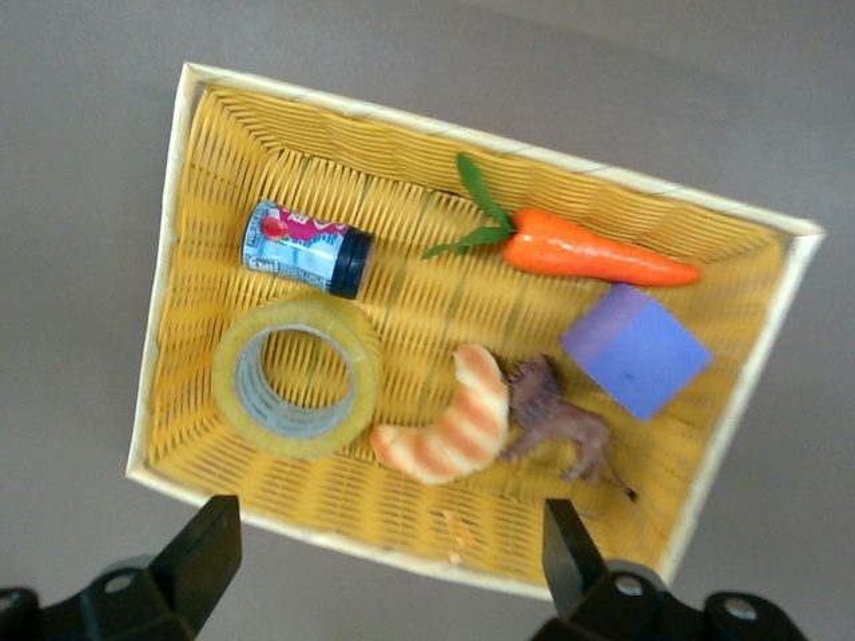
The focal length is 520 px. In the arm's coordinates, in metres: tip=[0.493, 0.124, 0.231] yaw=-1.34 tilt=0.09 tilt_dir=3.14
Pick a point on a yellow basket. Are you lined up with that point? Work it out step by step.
Yellow basket: at (369, 167)
Where the gripper would land: (419, 338)
Error right in the image ≈ -0.031 m
Error up in the image ≈ 0.123 m
Image right, in the arm's axes = (cos(yaw), sin(yaw)) = (cos(-1.34), sin(-1.34)) = (0.229, -0.973)
Image up, in the arm's axes = (-sin(yaw), cos(yaw)) = (0.973, 0.229)
Move = error right × image right + error up × image up = -0.031 × (0.229, -0.973) + 0.123 × (0.973, 0.229) = (0.113, 0.058) m
Goal = tip + move = (0.493, 0.124) + (0.113, 0.058) = (0.606, 0.182) m
Distance to move = √(0.113² + 0.058²) = 0.127 m
Lined up (within 0.02 m)? 0.127 ≥ 0.02, so no
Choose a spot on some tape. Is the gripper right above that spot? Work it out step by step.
Tape: at (283, 428)
Where the gripper would land: (419, 338)
Error right in the image ≈ -0.095 m
Error up in the image ≈ -0.054 m
Image right, in the arm's axes = (cos(yaw), sin(yaw)) = (cos(-1.34), sin(-1.34)) = (0.229, -0.973)
Image up, in the arm's axes = (-sin(yaw), cos(yaw)) = (0.973, 0.229)
Move = error right × image right + error up × image up = -0.095 × (0.229, -0.973) + (-0.054) × (0.973, 0.229) = (-0.074, 0.080) m
Goal = tip + move = (0.493, 0.124) + (-0.074, 0.080) = (0.419, 0.204) m
Distance to move = √((-0.074)² + 0.080²) = 0.109 m
Lined up (within 0.02 m)? 0.109 ≥ 0.02, so no
